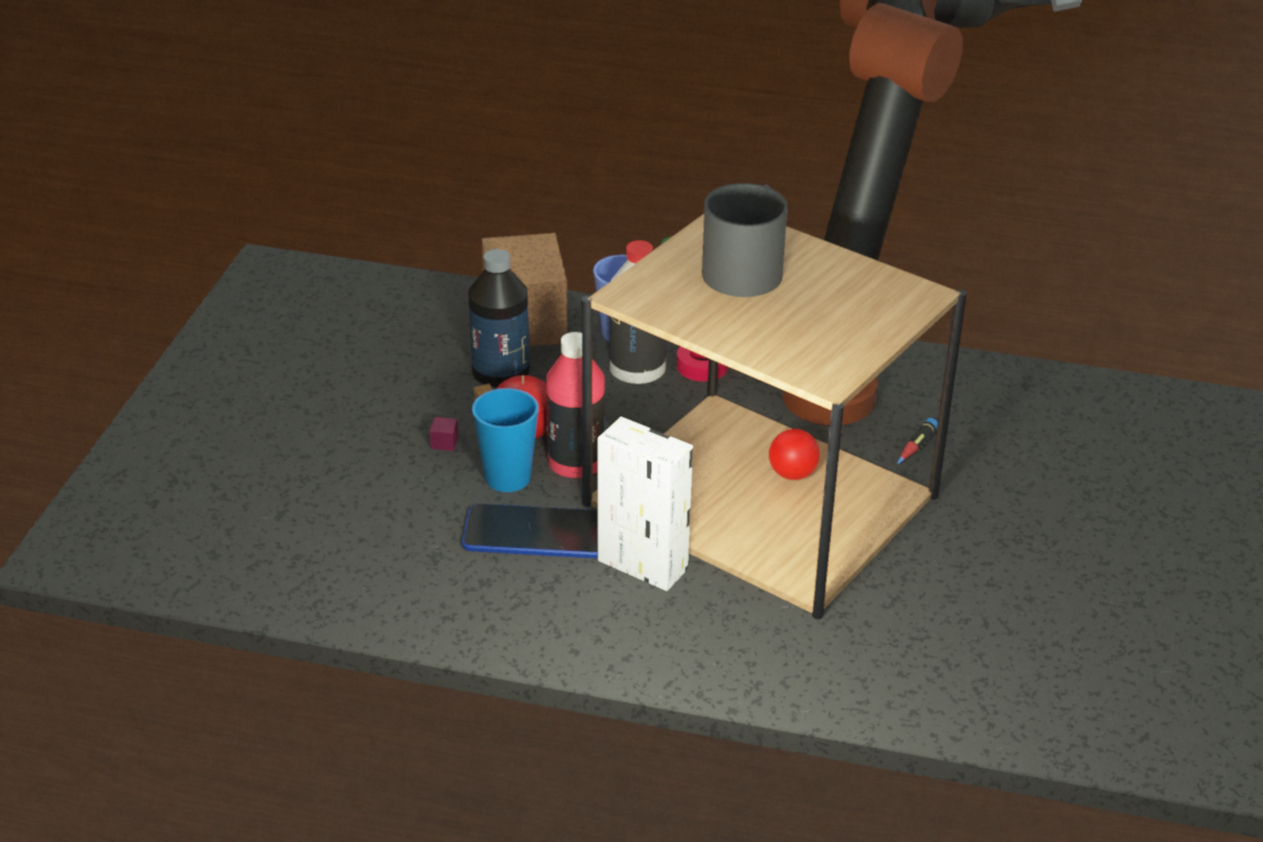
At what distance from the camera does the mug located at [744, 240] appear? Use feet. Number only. 6.3
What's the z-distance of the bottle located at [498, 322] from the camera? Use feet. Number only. 7.3
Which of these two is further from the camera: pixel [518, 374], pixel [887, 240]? pixel [887, 240]
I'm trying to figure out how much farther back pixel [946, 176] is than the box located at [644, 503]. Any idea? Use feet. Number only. 7.9
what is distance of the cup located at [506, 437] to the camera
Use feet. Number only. 6.8
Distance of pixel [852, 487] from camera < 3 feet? No.
